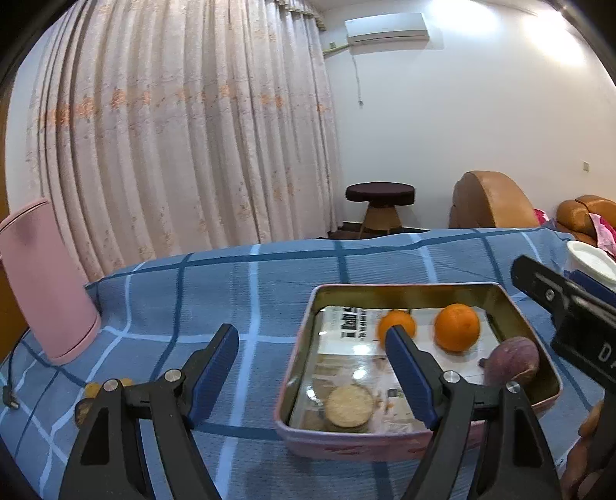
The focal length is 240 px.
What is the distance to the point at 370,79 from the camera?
1.777 metres

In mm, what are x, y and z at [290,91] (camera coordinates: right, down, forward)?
(-160, -1396, 1526)

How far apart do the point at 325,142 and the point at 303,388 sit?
2261 mm

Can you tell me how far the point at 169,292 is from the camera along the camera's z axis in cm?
27.4

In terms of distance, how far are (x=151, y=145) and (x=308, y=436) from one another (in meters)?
1.164

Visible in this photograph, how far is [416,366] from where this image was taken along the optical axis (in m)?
0.079

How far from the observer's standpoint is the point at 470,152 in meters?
1.719

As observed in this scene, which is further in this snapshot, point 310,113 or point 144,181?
point 310,113

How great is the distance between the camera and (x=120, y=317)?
27.2 centimetres

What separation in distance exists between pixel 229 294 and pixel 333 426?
0.644 ft

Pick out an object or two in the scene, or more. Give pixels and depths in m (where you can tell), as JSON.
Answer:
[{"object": "purple fruit", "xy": [511, 360]}, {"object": "pink kettle", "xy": [46, 285]}, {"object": "stool", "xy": [379, 192], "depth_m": 1.803}, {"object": "pink tin", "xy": [300, 427]}]

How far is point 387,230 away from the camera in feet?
6.431

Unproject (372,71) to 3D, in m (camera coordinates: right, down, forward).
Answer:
(0.621, -1.941, 1.721)

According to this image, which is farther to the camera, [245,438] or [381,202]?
[381,202]

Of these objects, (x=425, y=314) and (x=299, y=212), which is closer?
(x=425, y=314)

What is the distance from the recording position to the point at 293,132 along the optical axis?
170.4 centimetres

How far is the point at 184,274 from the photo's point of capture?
281mm

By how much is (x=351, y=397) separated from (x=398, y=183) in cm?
222.9
